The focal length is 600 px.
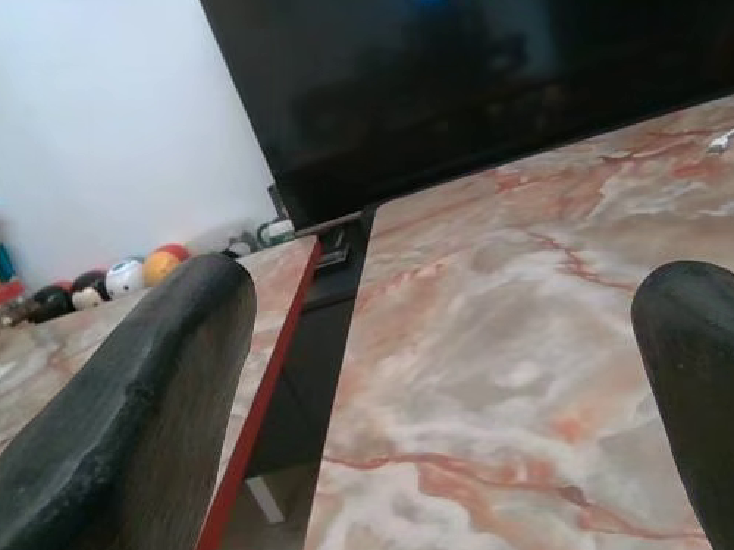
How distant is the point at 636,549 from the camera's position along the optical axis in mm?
231

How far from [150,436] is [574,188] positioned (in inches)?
24.16

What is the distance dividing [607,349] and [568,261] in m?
0.133

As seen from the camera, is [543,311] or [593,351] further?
[543,311]

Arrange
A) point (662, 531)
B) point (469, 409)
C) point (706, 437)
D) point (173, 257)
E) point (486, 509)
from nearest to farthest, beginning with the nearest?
point (706, 437) < point (662, 531) < point (486, 509) < point (469, 409) < point (173, 257)

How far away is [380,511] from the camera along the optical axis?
0.301 m

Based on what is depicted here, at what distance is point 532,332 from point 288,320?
11.21 inches

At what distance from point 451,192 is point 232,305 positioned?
0.689 metres

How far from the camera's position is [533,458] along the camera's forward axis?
0.295 m

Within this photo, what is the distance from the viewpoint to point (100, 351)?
75 mm

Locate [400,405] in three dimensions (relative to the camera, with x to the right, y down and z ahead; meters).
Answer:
(0.021, 0.082, 0.377)

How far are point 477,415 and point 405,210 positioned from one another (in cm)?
45.5

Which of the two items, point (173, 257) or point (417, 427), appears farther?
point (173, 257)

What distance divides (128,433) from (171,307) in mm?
23

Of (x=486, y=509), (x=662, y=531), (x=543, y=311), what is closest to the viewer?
(x=662, y=531)

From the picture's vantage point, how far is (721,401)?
73mm

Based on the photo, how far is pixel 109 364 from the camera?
0.234 feet

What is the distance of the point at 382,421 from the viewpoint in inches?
14.56

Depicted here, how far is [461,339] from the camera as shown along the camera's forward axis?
42.2 centimetres

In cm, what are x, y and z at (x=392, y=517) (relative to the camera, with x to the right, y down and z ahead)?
(1.3, 12.0, 29.5)

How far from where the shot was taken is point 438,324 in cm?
45.5

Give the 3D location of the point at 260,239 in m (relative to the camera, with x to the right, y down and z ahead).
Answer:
(-0.250, -0.084, 1.419)

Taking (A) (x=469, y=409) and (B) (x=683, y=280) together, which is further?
(A) (x=469, y=409)
